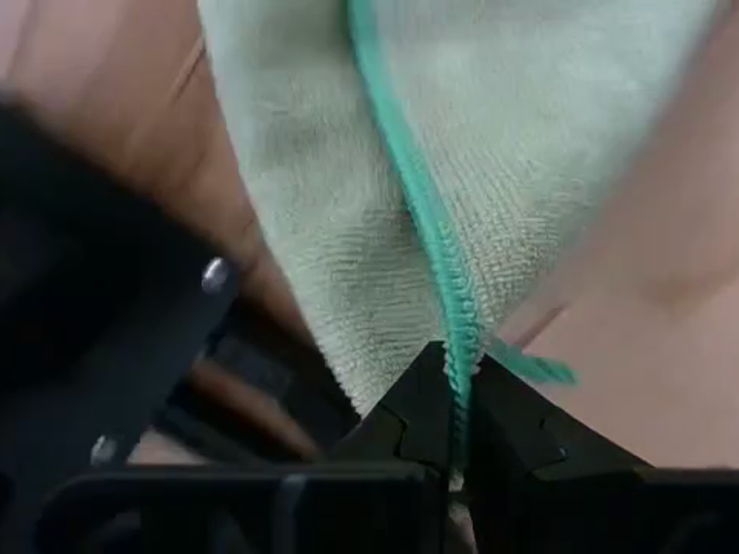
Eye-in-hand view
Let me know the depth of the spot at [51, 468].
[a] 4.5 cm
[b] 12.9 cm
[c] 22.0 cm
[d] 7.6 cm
c
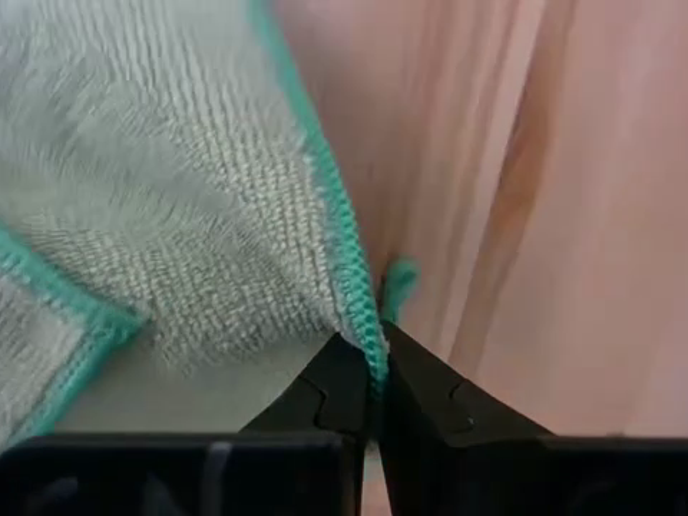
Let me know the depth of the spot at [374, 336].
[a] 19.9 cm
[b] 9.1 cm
b
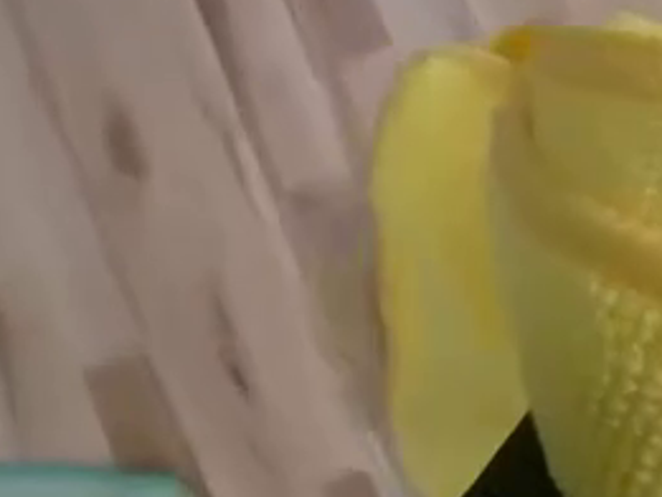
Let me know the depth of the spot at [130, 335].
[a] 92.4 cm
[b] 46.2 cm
b
